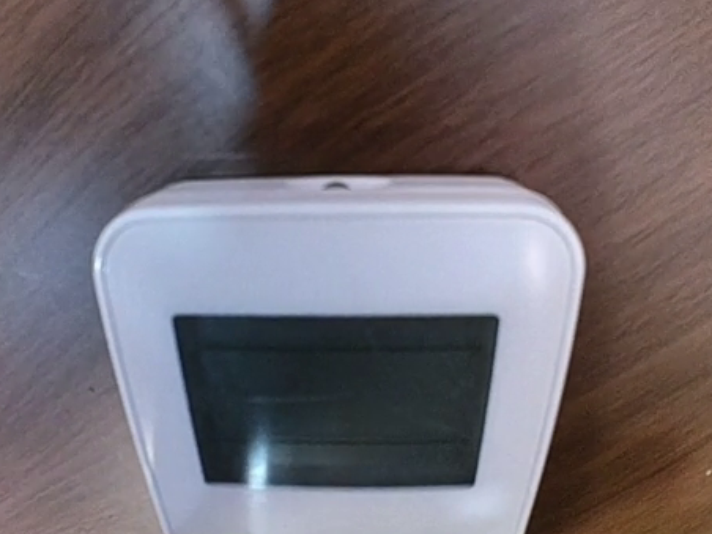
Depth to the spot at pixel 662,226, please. 7.0 cm
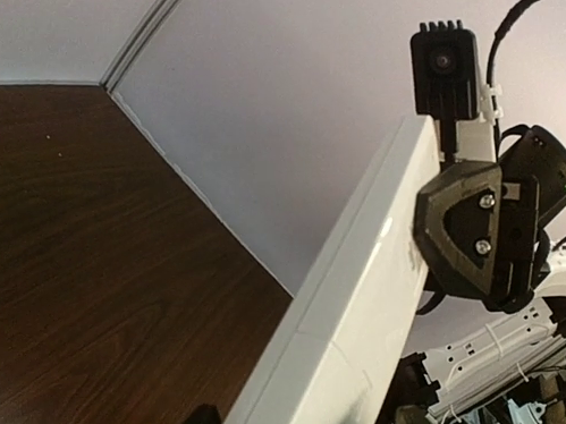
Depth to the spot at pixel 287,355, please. 7.7 cm
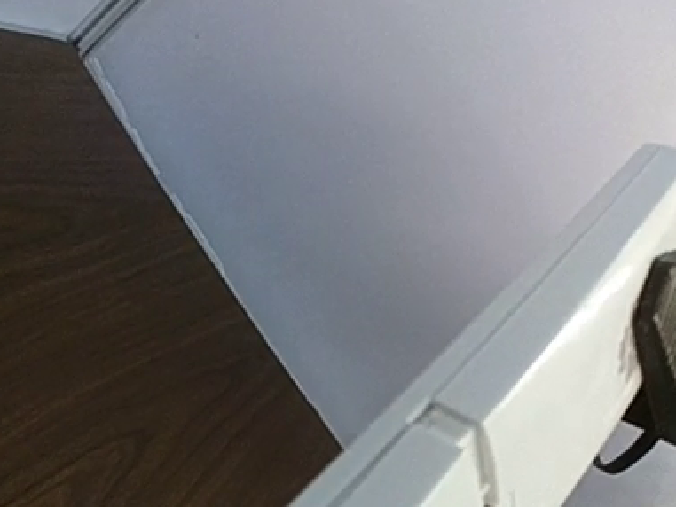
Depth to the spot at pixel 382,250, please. 64.4 cm
